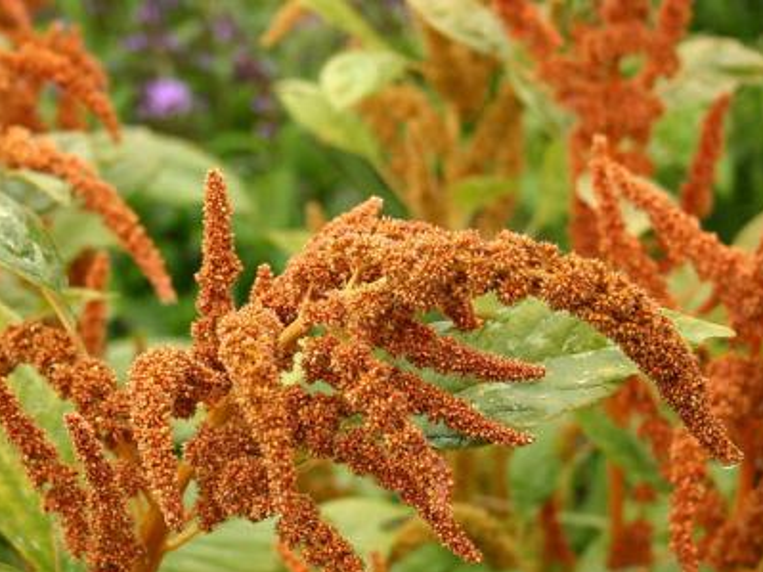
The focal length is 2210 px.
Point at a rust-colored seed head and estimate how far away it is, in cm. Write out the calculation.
Location: (215, 268)
Edges: (207, 362), (218, 173)
Apparent span = √((218 − 207)² + (362 − 173)²) = 189 px
True span ≈ 7.2 cm
Depth = focal length × true span ÷ apparent span = 2210 × 7.2 ÷ 189 = 84.2 cm
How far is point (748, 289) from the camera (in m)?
1.01
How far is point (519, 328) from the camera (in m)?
0.88
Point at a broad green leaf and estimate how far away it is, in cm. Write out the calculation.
Location: (563, 364)
Edges: (429, 379), (727, 330)
Apparent span = √((727 − 429)² + (379 − 330)²) = 302 px
True span ≈ 11.9 cm
Depth = focal length × true span ÷ apparent span = 2210 × 11.9 ÷ 302 = 87.1 cm
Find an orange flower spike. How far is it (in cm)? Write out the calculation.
Location: (632, 335)
Edges: (519, 236), (739, 458)
Apparent span = √((739 − 519)² + (458 − 236)²) = 313 px
True span ≈ 11.2 cm
Depth = focal length × true span ÷ apparent span = 2210 × 11.2 ÷ 313 = 79.1 cm
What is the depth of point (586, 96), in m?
1.26
